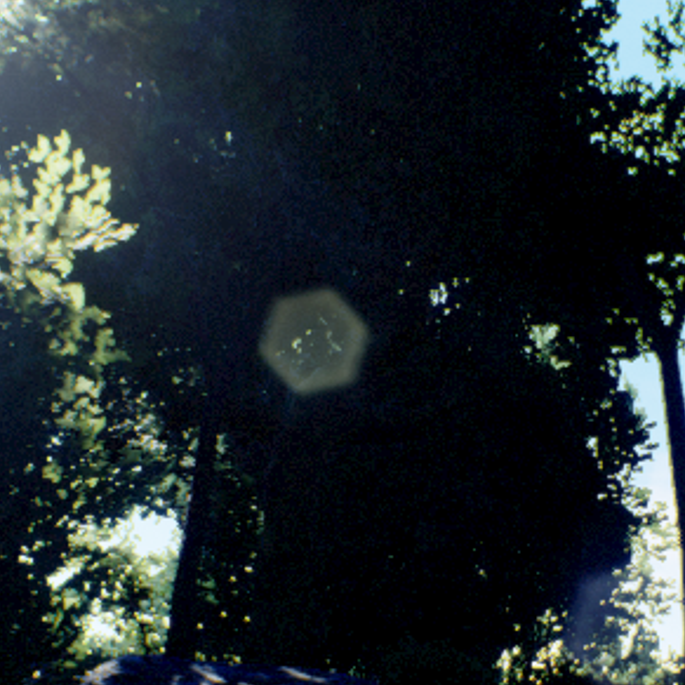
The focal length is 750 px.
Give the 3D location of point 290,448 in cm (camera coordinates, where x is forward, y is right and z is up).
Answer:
(2657, -169, -387)

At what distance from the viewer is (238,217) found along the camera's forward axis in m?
25.6

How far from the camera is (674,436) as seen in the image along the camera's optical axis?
1500 cm

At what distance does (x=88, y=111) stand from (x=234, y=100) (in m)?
5.51

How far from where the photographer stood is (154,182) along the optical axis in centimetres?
2454

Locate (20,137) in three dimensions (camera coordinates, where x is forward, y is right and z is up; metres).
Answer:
(22.70, -8.31, 5.12)

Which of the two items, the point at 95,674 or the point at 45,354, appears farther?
the point at 95,674

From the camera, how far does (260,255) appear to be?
22.9m

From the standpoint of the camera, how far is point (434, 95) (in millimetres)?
19060

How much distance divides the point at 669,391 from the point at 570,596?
24312 millimetres

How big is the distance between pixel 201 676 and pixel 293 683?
46.1 inches

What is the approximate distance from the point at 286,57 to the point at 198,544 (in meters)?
12.7

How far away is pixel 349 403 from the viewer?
29521mm

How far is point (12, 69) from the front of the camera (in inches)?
918

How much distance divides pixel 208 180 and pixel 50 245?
20558mm

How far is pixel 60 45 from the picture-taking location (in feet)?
82.2

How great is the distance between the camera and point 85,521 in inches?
179

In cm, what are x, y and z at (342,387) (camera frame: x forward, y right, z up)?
(2653, 12, -173)

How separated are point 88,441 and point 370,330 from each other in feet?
83.7
